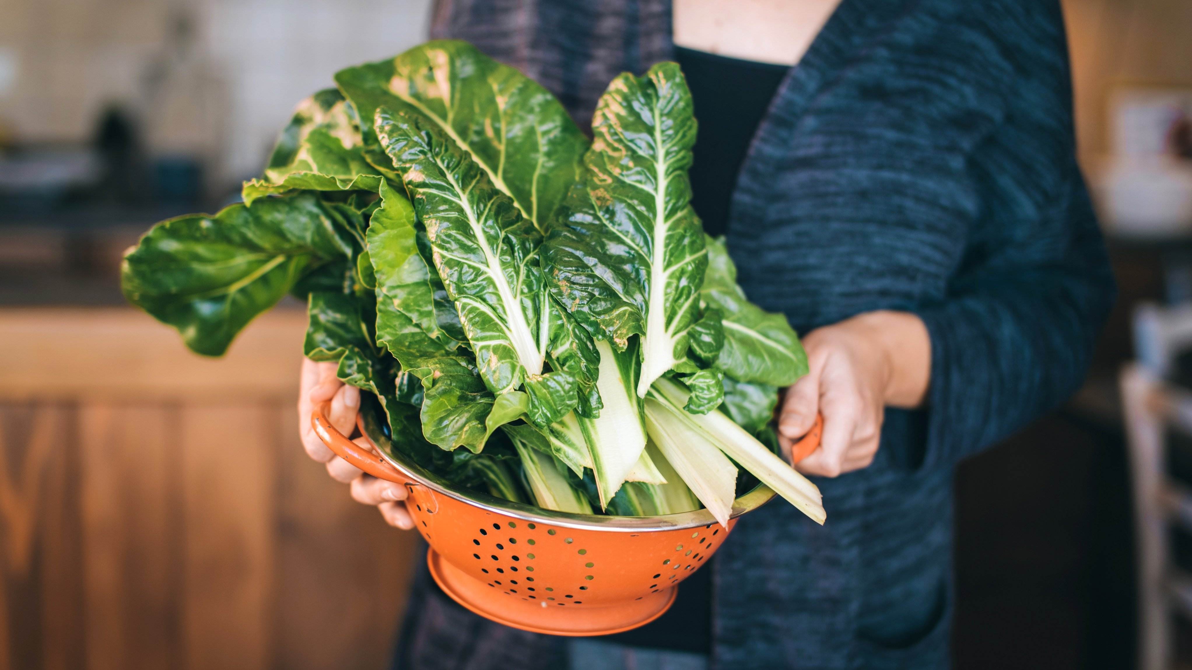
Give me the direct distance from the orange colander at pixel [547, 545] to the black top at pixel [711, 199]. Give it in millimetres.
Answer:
369 millimeters.
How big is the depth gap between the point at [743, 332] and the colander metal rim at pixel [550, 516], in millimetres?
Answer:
112 millimeters.
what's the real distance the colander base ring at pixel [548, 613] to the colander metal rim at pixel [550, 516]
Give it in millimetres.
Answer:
105 millimeters.
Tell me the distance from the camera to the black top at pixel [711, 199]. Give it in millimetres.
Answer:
733 millimeters.
